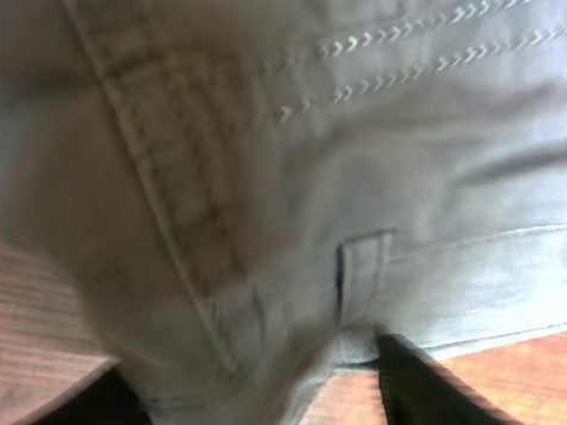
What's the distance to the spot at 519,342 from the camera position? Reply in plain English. The distance from the camera to the spot at 519,342 comes out to 110 mm.
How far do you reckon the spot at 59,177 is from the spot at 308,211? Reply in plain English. The 3D distance between the spot at 59,177 and the spot at 308,211 comes to 51 mm.
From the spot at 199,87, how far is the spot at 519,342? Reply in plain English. The distance separating the spot at 199,87 and the spot at 519,342 is roughly 110 mm.
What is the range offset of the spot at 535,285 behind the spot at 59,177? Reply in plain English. Along the optical axis, the spot at 535,285 lies beyond the spot at 59,177 by 27 mm.
